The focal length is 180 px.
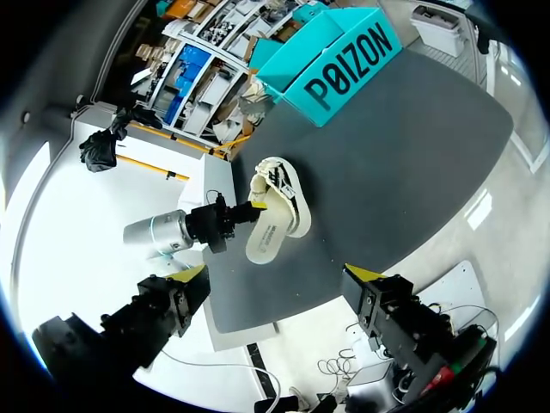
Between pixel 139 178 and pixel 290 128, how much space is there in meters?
1.941

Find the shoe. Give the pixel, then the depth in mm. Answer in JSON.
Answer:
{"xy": [280, 189], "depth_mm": 414}

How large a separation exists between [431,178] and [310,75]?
0.335m

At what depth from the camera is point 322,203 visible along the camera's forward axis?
1.343ft

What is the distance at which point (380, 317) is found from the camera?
6.1 centimetres

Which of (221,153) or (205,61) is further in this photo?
(221,153)

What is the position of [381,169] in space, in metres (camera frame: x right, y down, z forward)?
(0.211, -0.071, 0.319)

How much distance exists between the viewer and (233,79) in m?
1.814

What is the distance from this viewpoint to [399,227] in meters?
0.271

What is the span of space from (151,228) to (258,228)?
9.81 inches

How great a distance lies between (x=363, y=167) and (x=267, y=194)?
0.773 ft

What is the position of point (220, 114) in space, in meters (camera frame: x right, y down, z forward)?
(-0.847, -1.355, 2.392)

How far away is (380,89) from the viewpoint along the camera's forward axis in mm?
338

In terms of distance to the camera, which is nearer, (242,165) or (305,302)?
(305,302)

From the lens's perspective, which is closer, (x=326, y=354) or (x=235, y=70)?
(x=326, y=354)

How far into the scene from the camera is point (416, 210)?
0.252 m

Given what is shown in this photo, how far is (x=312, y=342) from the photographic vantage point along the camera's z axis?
1.036 m

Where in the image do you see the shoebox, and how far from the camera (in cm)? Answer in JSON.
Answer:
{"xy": [345, 69], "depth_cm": 32.8}

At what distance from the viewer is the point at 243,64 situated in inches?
63.60
